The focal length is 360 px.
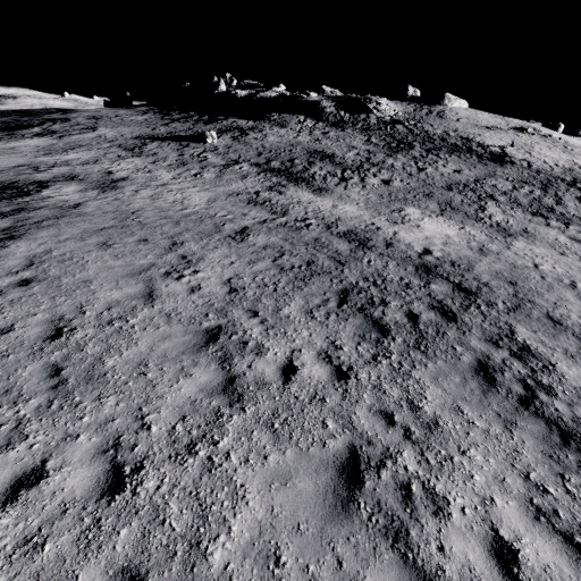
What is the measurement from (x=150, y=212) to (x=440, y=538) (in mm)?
15347

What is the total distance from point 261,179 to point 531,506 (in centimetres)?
2282

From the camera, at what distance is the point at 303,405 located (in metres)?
6.23

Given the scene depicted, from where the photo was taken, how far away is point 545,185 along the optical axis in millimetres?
27142

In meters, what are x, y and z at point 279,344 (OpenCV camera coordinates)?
(-0.22, 1.15, 7.86)

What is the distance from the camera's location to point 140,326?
26.5 feet

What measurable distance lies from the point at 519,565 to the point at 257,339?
18.0 feet

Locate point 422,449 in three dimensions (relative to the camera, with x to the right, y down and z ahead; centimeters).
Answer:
(204, 244, 555)

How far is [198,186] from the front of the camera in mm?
21888

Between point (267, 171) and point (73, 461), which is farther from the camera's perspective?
point (267, 171)

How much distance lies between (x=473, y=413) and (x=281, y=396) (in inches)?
136

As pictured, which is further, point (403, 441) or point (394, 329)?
point (394, 329)

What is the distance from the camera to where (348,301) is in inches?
393

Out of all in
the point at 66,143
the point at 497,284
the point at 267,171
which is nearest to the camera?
the point at 497,284

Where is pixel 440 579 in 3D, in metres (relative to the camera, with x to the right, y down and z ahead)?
(1.63, 3.12, 3.92)

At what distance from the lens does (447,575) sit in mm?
3958

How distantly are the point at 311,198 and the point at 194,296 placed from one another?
541 inches

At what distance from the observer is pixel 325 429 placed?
227 inches

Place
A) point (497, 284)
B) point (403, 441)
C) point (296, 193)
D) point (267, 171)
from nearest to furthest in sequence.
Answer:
point (403, 441) < point (497, 284) < point (296, 193) < point (267, 171)

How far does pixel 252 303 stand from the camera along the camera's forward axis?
9.43m

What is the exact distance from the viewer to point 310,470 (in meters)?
5.06

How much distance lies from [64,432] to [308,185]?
21461mm

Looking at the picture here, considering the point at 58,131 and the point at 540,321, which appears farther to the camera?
the point at 58,131
